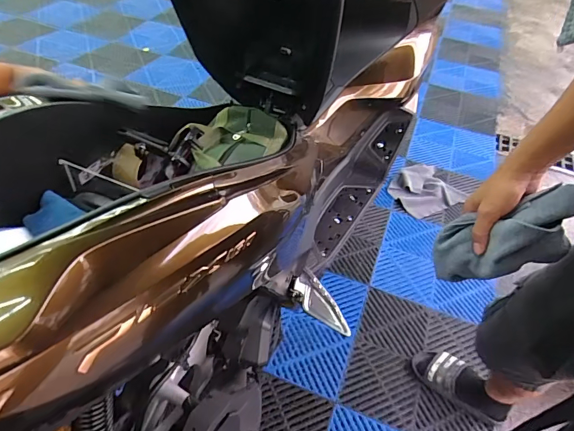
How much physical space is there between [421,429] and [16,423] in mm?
1024

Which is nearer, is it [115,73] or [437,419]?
[437,419]

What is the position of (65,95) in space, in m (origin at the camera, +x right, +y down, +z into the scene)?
(-0.360, -0.196, 0.643)

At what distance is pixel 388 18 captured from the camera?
104.6 cm

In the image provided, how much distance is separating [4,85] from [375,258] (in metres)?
1.218

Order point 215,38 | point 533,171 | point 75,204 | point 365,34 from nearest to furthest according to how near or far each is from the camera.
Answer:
point 533,171, point 75,204, point 215,38, point 365,34

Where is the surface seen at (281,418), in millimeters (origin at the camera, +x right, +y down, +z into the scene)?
(-15, 529, 1071)

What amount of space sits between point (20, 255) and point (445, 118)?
2291 mm

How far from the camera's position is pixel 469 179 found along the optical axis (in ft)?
6.130

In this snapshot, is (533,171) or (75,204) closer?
(533,171)

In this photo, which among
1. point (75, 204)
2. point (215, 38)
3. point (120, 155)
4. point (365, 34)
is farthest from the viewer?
point (365, 34)

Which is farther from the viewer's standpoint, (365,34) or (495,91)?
(495,91)

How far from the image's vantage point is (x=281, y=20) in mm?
792

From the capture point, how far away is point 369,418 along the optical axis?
3.487ft

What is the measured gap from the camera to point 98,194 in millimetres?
600

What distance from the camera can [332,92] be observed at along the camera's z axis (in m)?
1.075

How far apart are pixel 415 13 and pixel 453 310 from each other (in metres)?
0.901

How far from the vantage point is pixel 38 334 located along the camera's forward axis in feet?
1.031

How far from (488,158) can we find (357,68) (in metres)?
1.268

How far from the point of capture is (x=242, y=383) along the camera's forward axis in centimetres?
87.0

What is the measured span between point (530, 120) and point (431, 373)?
1.879 meters

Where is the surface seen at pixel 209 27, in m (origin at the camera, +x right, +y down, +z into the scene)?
(-0.155, -0.377, 0.793)

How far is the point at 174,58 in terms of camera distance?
2479mm
